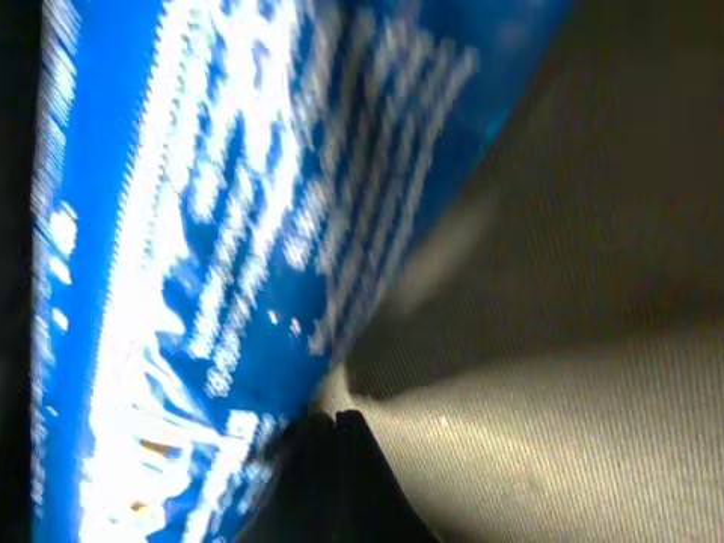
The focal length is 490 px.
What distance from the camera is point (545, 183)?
7.8 cm

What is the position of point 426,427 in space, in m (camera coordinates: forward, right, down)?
(0.107, 0.014, 0.034)

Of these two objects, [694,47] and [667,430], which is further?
[667,430]

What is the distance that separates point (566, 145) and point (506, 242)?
0.018 meters

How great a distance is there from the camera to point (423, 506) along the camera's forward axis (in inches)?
4.70

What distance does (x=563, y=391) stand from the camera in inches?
3.74

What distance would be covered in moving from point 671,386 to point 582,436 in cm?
1.9

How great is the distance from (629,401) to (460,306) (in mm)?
36

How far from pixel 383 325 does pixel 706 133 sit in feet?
0.193

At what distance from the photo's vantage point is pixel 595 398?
9.4 cm

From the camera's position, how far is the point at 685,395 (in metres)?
0.090

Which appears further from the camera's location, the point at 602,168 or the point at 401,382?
the point at 401,382

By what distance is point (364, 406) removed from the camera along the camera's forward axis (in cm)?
10.8

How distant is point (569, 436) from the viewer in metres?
0.100

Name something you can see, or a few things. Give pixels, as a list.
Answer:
- shiny blue packet [213, 227]

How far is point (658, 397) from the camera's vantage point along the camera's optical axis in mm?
91

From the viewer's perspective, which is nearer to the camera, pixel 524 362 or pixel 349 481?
pixel 349 481

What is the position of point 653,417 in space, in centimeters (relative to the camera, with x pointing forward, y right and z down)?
(9.3, 5.3, 2.7)
